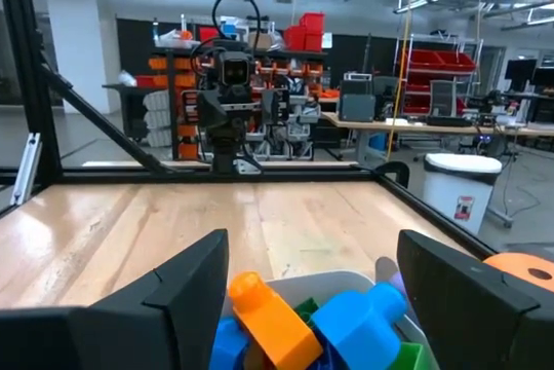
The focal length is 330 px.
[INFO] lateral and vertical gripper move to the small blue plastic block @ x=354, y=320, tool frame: right: 3.3 centimeters / down: 9.3 centimeters
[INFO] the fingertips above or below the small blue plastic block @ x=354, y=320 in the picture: above
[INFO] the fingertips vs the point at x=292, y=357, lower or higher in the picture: higher
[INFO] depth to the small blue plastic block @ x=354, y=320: 20.5 centimeters
